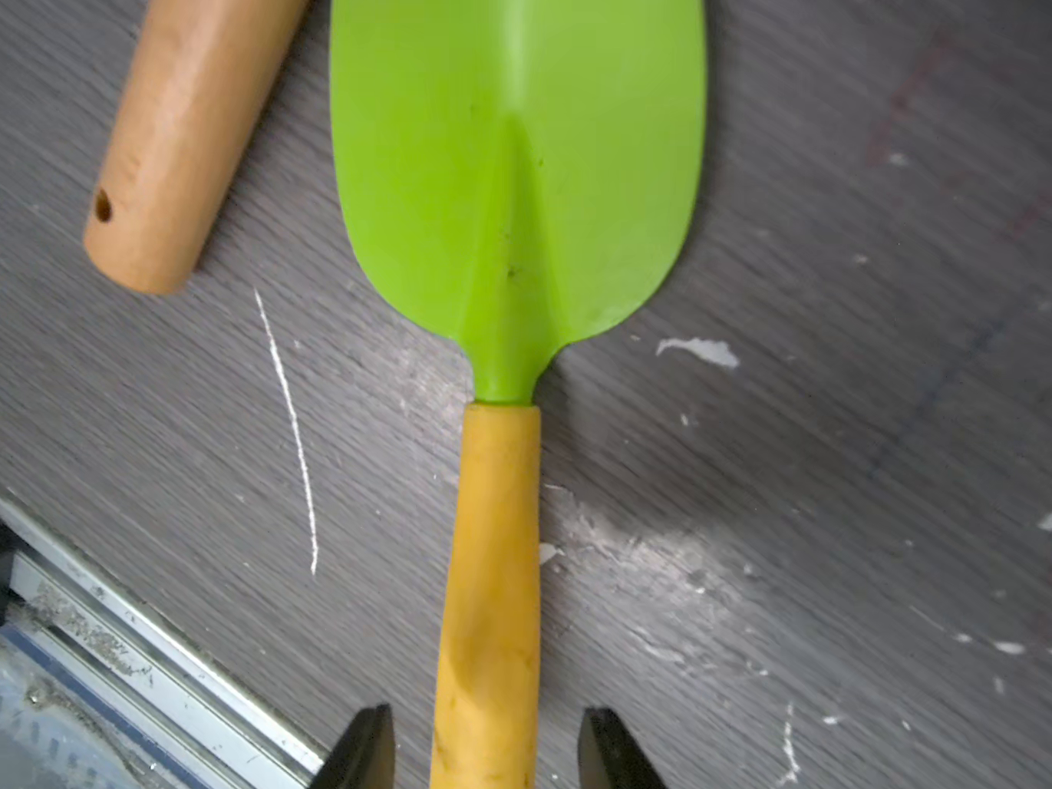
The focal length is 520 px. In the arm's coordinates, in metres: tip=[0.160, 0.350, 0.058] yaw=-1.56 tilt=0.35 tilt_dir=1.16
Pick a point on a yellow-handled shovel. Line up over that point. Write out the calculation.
Yellow-handled shovel: pixel (487, 612)
Going straight down, the gripper lands at: (520, 677)
Gap right in the image ≈ -0.007 m
Gap up in the image ≈ 0.013 m
Image right, in the arm's axes = (cos(yaw), sin(yaw)) = (cos(-1.56), sin(-1.56)) = (0.011, -1.000)
Image up, in the arm's axes = (-sin(yaw), cos(yaw)) = (1.000, 0.011)
Move = gap right × image right + gap up × image up = -0.007 × (0.011, -1.000) + 0.013 × (1.000, 0.011) = (0.013, 0.007) m
Target = tip + move = (0.160, 0.350) + (0.013, 0.007) = (0.173, 0.357) m
Distance to move = √(0.013² + 0.007²) = 0.015 m
Lined up before moving (within 0.02 m)? 0.015 < 0.02, so yes
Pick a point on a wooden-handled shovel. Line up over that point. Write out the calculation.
Wooden-handled shovel: pixel (186, 133)
Going straight down, the gripper lands at: (520, 677)
Gap right in the image ≈ -0.074 m
Gap up in the image ≈ 0.100 m
Image right, in the arm's axes = (cos(yaw), sin(yaw)) = (cos(-1.56), sin(-1.56)) = (0.011, -1.000)
Image up, in the arm's axes = (-sin(yaw), cos(yaw)) = (1.000, 0.011)
Move = gap right × image right + gap up × image up = -0.074 × (0.011, -1.000) + 0.100 × (1.000, 0.011) = (0.099, 0.075) m
Target = tip + move = (0.160, 0.350) + (0.099, 0.075) = (0.259, 0.425) m
Distance to move = √(0.099² + 0.075²) = 0.124 m
Lined up before moving (within 0.02 m)? 0.124 ≥ 0.02, so no
